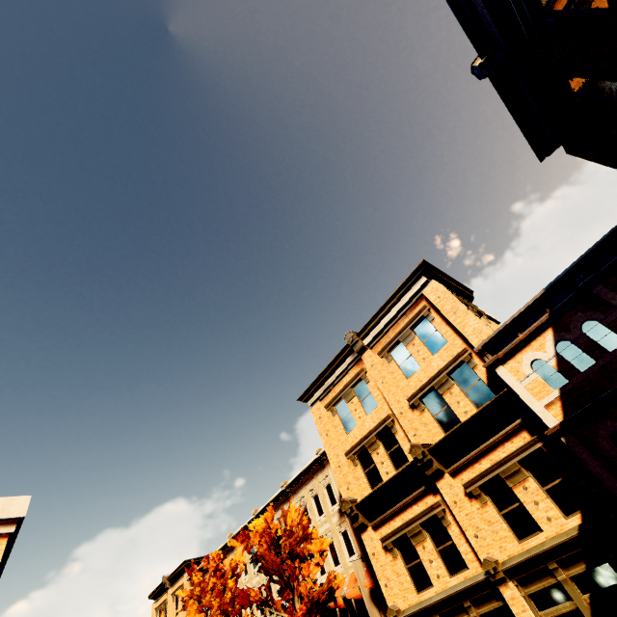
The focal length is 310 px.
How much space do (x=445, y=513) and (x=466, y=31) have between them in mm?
17259

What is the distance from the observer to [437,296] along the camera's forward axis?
49.5 ft

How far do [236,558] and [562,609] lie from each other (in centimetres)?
2163

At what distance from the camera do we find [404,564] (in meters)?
13.3

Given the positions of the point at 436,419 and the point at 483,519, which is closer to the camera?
the point at 483,519

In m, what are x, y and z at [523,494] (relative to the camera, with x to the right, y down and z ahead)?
(7.52, 6.48, 10.77)

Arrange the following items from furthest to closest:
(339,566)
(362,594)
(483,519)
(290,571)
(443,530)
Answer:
(339,566) > (362,594) > (290,571) > (443,530) > (483,519)

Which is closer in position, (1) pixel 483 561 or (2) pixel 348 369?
(1) pixel 483 561

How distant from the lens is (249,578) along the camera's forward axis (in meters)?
26.6

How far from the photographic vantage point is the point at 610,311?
973cm

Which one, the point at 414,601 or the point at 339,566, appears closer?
the point at 414,601

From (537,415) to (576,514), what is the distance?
296 cm

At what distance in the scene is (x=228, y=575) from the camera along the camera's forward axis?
20734mm

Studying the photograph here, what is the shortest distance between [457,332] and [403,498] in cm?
800

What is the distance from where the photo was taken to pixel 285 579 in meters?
15.0

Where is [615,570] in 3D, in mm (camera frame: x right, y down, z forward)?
(8623, 7351, 8664)

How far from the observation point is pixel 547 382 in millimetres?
10680

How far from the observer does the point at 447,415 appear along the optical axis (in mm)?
13586

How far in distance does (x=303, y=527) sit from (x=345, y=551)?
693 centimetres

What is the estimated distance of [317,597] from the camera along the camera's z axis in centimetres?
1448

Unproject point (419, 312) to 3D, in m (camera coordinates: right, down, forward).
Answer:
(5.66, 0.22, 15.68)

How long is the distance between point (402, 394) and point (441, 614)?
816cm

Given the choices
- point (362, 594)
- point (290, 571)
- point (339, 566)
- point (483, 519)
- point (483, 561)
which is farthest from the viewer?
point (339, 566)
